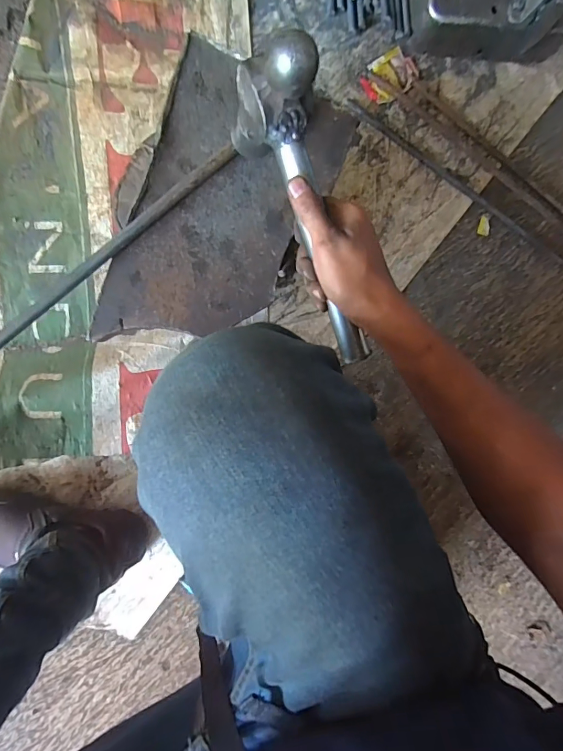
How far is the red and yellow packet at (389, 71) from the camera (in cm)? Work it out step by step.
Edge pixels: (364, 92), (413, 59)
Actual span: about 9.4 cm
Span in the image = sqrt((413 - 364)^2 + (92 - 59)^2) = 59 px
Focal length: about 420 px
Depth = focal length * actual span / span in the image = 420 * 9.4 / 59 = 66.9 cm
